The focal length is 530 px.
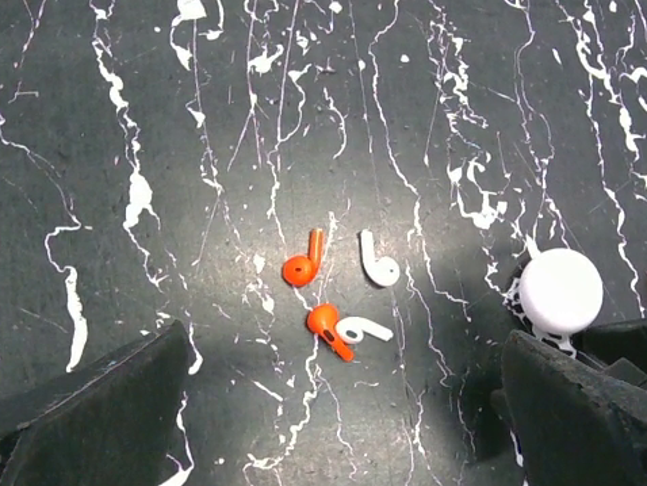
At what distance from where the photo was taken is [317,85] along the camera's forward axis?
30.0 cm

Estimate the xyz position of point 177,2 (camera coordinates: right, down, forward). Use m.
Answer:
(-0.077, -0.128, 0.292)

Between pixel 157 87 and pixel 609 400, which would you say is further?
pixel 157 87

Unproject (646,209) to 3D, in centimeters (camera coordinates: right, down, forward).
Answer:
(20.7, -2.2, 33.0)

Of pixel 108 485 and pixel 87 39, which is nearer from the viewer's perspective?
pixel 108 485

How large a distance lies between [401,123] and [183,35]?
127mm

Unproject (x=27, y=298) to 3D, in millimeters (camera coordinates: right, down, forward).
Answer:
(-141, 27, 258)

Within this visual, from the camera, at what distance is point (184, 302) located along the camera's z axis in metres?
0.27

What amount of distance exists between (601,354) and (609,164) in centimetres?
12.1

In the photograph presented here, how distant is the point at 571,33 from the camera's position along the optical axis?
33.7 centimetres

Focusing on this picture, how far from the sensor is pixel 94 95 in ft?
0.91

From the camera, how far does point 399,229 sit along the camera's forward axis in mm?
297

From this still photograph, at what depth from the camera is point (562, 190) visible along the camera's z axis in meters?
0.32

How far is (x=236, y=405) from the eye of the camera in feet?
0.88

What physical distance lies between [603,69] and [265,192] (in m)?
0.23

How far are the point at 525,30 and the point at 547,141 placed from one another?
2.82 inches

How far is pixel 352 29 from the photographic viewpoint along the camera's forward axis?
30.9 cm

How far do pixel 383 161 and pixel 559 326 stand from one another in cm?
13.6

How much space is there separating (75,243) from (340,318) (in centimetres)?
13.8

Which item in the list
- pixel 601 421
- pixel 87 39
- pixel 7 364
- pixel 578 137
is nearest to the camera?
pixel 601 421

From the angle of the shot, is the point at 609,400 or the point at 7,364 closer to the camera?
the point at 609,400

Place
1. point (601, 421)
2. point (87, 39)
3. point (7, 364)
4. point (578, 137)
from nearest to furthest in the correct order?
1. point (601, 421)
2. point (7, 364)
3. point (87, 39)
4. point (578, 137)

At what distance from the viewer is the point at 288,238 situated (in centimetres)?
28.5
